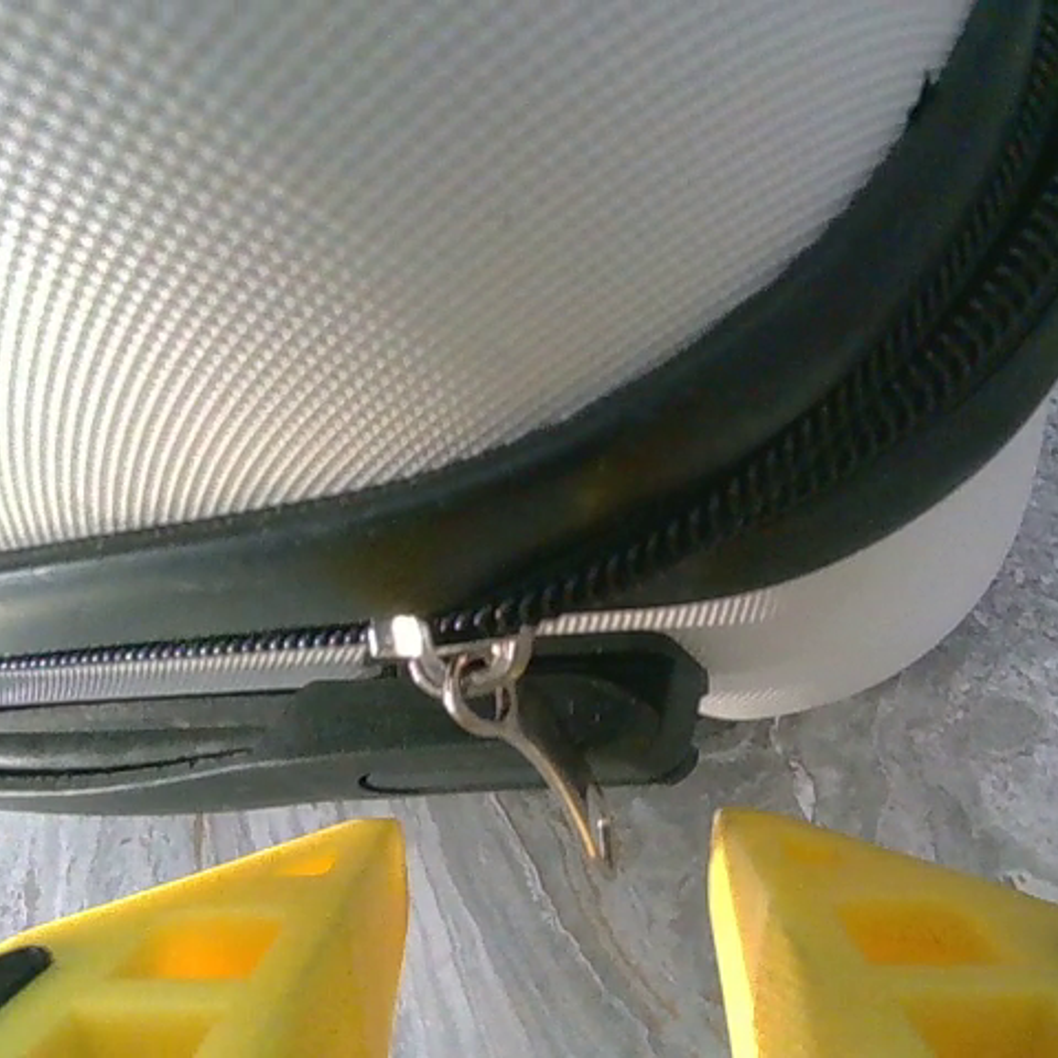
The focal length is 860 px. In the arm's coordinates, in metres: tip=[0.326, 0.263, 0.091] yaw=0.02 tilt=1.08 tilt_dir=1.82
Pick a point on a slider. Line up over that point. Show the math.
Slider: pixel (419, 640)
Where the gripper would land: (727, 944)
Gap right in the image: about 0.002 m
Gap up in the image: about 0.010 m
Image right, in the arm's axes = (cos(yaw), sin(yaw)) = (cos(0.02), sin(0.02)) = (1.000, 0.020)
Image up, in the arm's axes = (-sin(yaw), cos(yaw)) = (-0.020, 1.000)
Move = gap right * image right + gap up * image up = 0.002 * (1.000, 0.020) + 0.010 * (-0.020, 1.000) = (0.002, 0.010) m
Target = tip + move = (0.326, 0.263) + (0.002, 0.010) = (0.328, 0.273) m
Distance to move = sqrt(0.002^2 + 0.010^2) = 0.010 m
Lined up already (within 0.02 m)? 0.010 < 0.02, so yes
